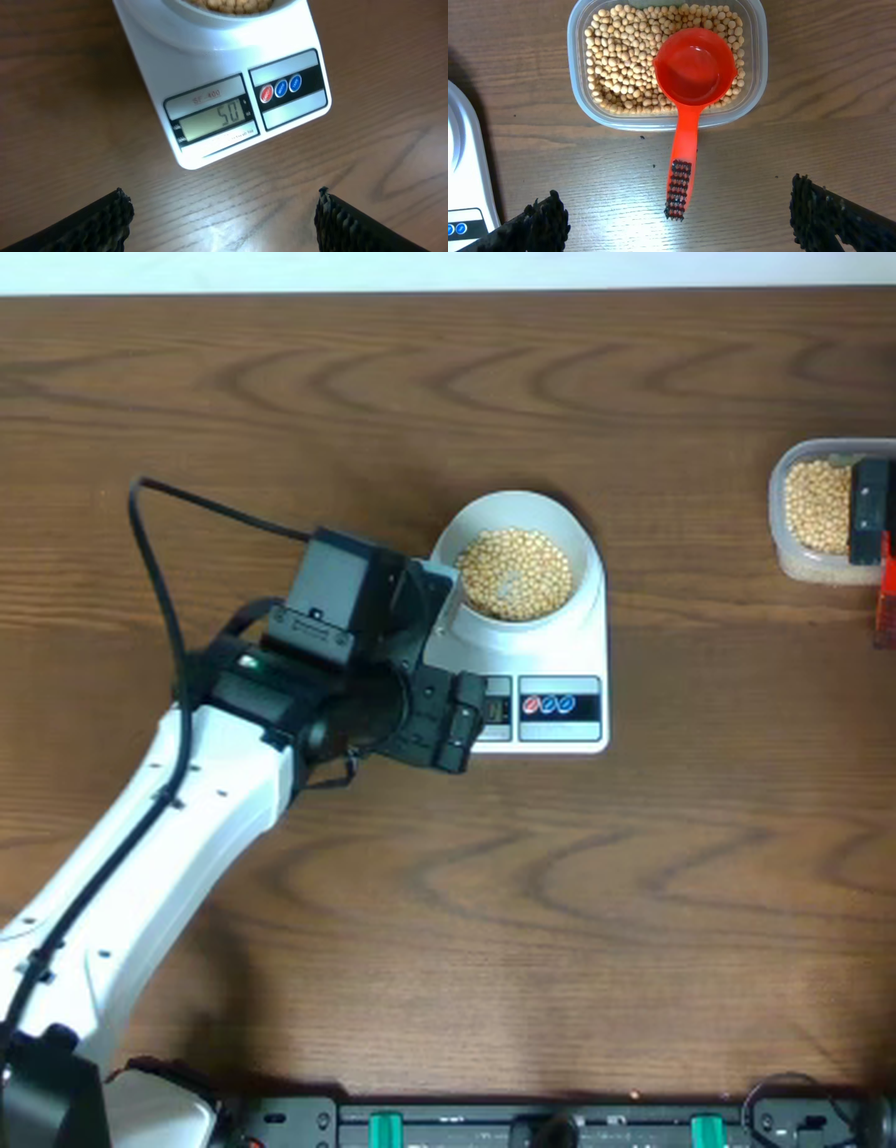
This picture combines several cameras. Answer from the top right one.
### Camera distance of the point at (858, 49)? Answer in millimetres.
about 251 mm

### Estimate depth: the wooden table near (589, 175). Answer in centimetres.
about 26.6 cm

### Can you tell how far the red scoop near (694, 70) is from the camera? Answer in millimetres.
about 193 mm

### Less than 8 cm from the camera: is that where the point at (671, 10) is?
no

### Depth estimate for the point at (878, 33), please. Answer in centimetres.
about 24.9 cm

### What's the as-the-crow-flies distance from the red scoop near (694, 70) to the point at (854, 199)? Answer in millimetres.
about 256 mm

